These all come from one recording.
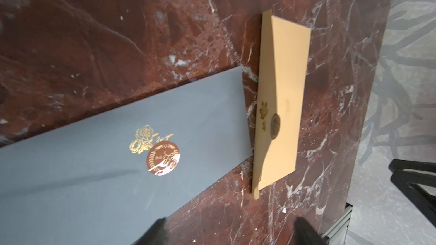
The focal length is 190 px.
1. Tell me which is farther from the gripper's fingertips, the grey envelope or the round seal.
grey envelope
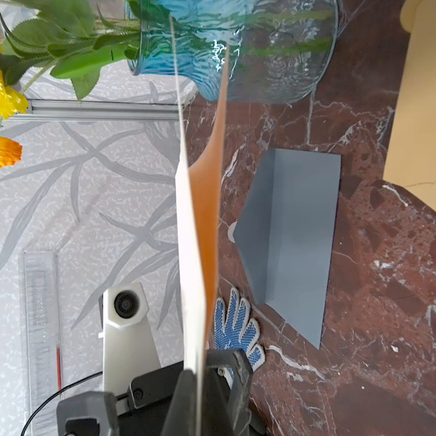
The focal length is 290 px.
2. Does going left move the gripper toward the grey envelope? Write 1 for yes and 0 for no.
0
